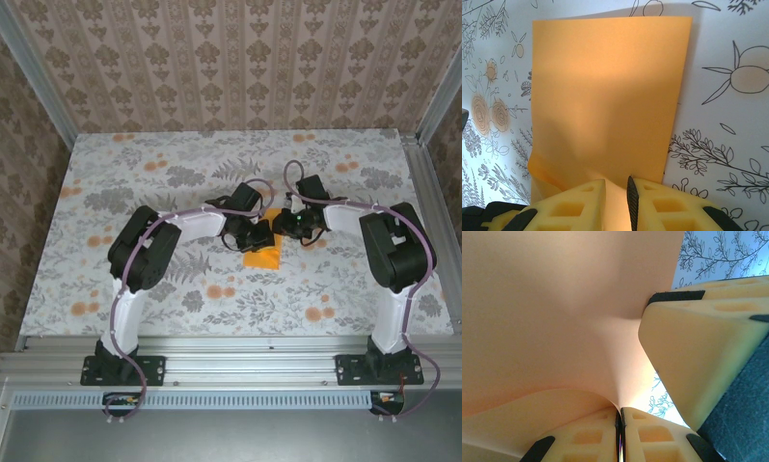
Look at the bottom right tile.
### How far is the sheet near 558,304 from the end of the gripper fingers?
0.063 m

